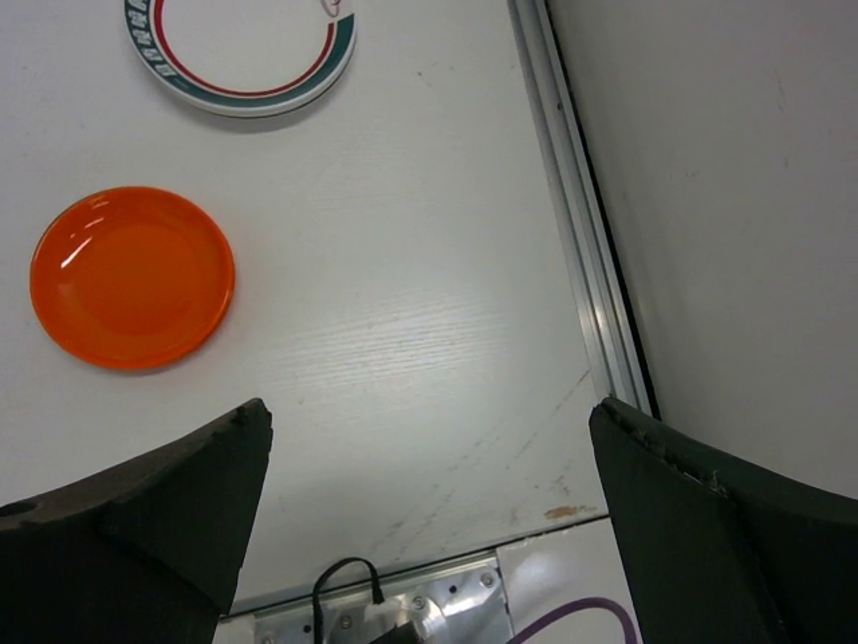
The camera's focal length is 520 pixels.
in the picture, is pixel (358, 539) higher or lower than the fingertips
lower
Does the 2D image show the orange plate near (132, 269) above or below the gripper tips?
above
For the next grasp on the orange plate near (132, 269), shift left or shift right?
left
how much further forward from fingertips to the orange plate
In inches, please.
9.6
